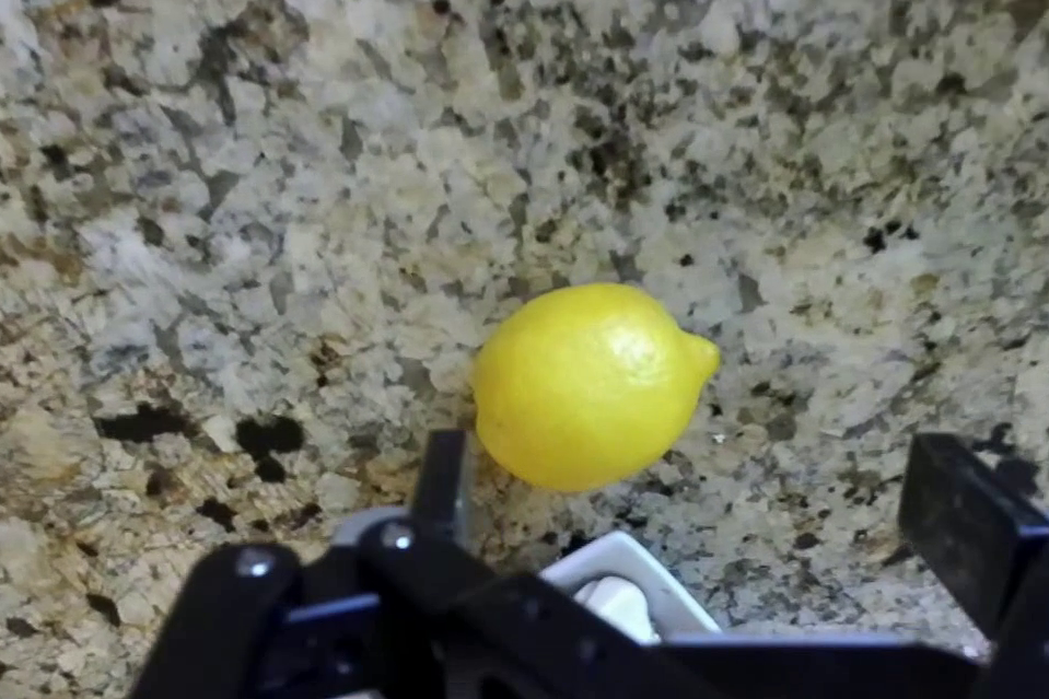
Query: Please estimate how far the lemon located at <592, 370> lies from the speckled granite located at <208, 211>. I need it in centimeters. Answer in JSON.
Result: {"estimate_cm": 12.2}
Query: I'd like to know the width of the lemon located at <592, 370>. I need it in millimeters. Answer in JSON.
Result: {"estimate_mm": 56}
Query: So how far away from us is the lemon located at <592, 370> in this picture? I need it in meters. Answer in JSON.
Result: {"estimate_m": 0.207}
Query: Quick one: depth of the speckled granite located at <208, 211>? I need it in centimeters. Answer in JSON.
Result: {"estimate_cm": 23.2}
